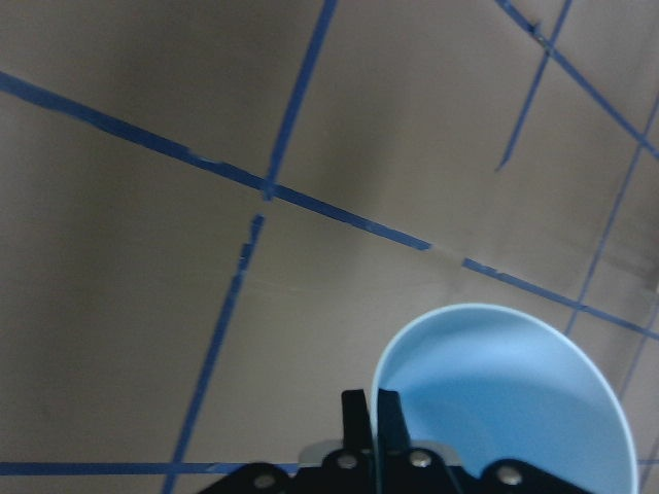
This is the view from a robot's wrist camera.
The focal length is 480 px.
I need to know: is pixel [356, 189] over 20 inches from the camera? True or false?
false
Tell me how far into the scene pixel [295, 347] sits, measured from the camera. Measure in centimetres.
41.5 centimetres.
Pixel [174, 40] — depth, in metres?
I'd say 0.300 metres.
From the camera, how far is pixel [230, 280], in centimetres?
That's 36.6 centimetres.
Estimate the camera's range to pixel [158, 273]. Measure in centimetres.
Depth: 33.5 centimetres.
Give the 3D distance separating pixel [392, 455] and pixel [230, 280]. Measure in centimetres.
roughly 26.6 centimetres
